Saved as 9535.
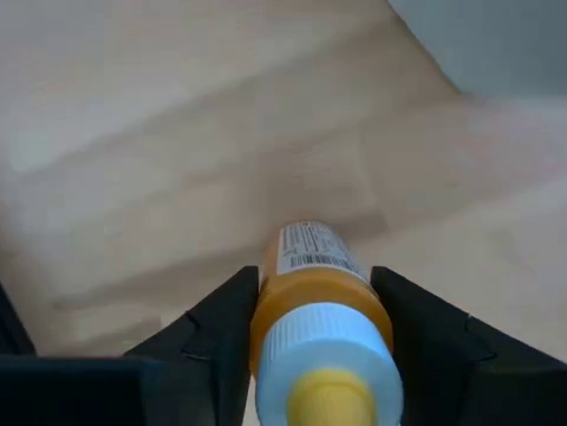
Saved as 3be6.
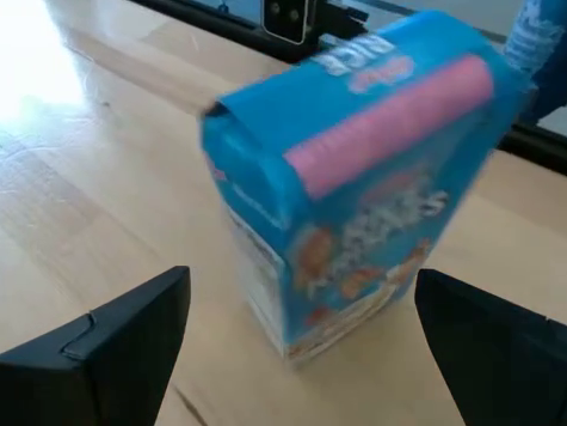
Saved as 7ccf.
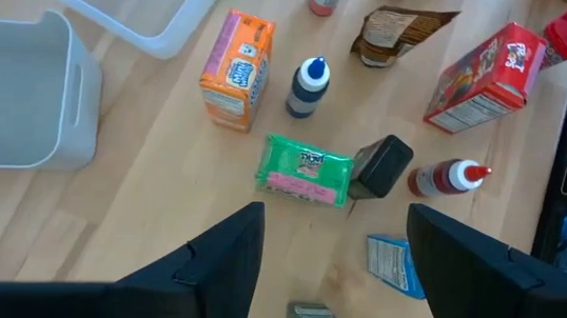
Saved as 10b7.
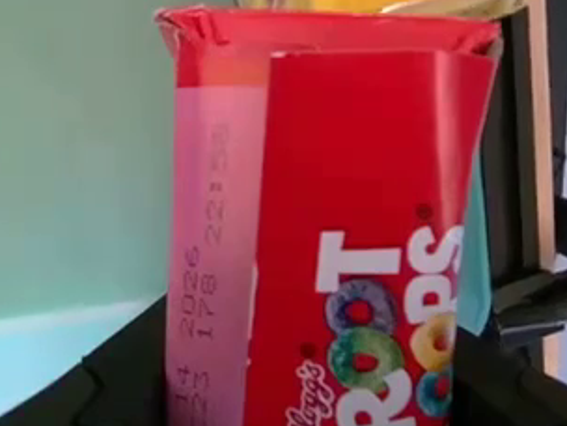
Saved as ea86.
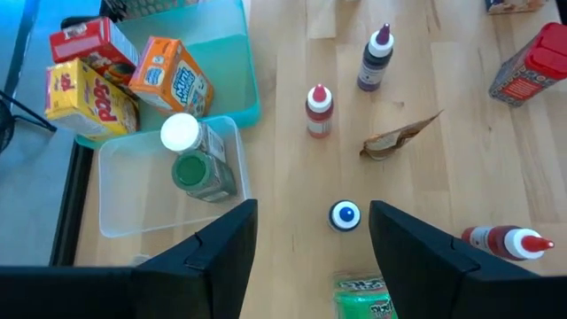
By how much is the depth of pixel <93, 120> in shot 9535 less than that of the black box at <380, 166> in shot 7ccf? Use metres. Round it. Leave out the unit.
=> 0.16
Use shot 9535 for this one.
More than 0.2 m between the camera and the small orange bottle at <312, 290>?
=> No.
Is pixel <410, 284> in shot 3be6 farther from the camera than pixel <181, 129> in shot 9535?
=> Yes.
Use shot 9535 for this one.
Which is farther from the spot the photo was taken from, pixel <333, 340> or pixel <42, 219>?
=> pixel <42, 219>
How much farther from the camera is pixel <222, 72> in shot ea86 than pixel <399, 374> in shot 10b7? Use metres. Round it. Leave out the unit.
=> 0.39
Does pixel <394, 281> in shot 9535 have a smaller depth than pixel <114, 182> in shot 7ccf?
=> Yes.
